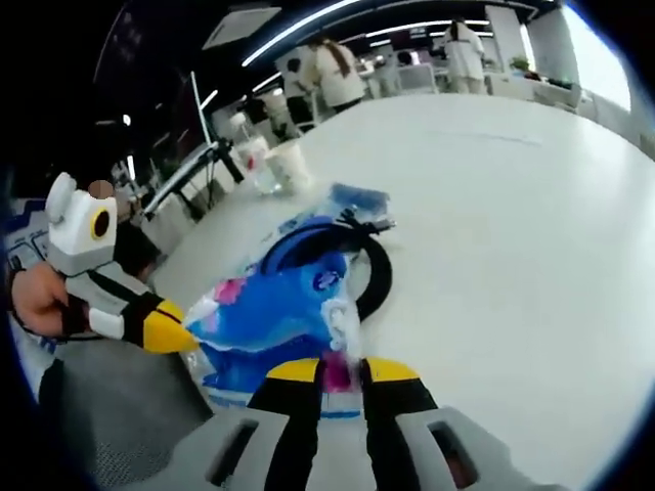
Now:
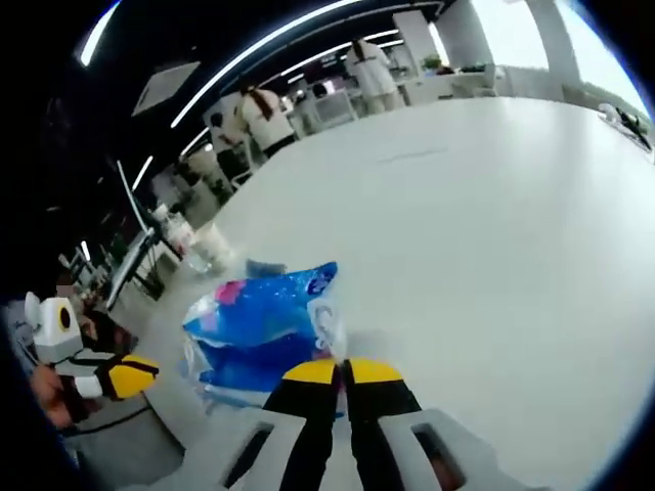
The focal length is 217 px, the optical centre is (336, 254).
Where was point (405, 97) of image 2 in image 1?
[489, 89]
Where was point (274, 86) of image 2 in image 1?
[355, 46]
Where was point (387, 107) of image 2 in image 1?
[471, 90]
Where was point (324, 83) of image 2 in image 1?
[411, 53]
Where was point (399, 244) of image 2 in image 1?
[507, 211]
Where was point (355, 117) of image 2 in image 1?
[436, 92]
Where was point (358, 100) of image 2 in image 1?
[441, 79]
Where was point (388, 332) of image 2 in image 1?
[498, 293]
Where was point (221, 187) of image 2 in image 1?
[285, 131]
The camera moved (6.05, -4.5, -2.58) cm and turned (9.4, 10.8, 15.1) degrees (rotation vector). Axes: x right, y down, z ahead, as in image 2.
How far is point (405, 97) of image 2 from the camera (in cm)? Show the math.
Match in image 1: (489, 89)
Lens distortion: too large to triangulate
Depth by eye: about 223.6 cm
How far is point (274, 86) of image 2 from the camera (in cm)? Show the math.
Match in image 1: (355, 46)
Lens distortion: too large to triangulate
Depth by eye: about 261.7 cm
